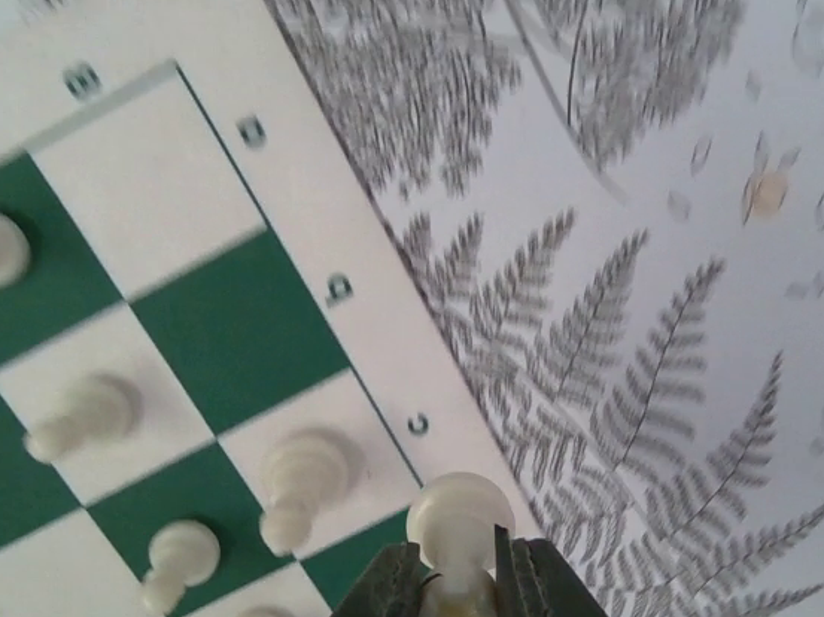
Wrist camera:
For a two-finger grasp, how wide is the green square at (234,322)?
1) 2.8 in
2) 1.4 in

2)

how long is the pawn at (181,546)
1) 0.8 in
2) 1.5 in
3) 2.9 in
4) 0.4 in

1)

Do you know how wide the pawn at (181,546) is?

0.6 in

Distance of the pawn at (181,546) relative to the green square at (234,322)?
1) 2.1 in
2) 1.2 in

1)

